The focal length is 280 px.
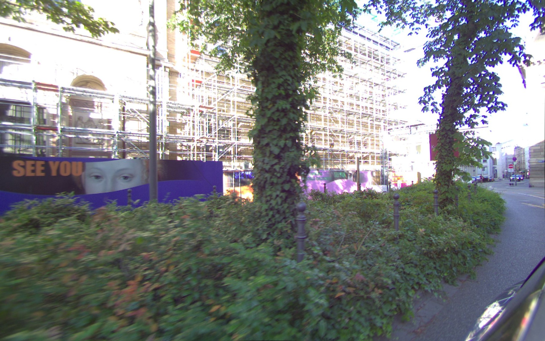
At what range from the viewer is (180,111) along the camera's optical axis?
2019cm

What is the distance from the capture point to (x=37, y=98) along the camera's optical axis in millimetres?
15945

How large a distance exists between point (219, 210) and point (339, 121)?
2385cm

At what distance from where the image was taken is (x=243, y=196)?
12.6 ft

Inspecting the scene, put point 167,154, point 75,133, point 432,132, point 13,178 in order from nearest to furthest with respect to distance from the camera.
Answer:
1. point 13,178
2. point 432,132
3. point 75,133
4. point 167,154

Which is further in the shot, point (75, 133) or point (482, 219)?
point (75, 133)

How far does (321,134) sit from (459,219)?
24.1 m

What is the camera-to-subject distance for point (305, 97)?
3.75m

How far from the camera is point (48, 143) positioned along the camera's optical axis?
16152 millimetres

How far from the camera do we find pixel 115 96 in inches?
610

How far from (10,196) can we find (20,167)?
66cm

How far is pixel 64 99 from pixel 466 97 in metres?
18.8

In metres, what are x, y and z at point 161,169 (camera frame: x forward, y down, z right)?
(8.51, 0.06, -3.23)

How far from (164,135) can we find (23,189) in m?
10.5

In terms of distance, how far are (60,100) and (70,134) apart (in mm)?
2859

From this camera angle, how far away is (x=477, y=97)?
758 centimetres

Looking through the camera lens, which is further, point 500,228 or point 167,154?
point 167,154

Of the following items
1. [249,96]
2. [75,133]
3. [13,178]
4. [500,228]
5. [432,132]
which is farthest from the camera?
[75,133]

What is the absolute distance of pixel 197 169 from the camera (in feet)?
30.0

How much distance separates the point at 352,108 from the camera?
29328 millimetres

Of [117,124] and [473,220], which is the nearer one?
[473,220]

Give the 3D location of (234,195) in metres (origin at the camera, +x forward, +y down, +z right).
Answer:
(3.85, 0.38, -0.46)

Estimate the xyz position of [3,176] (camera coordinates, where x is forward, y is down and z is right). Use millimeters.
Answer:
(6457, 196, -6072)
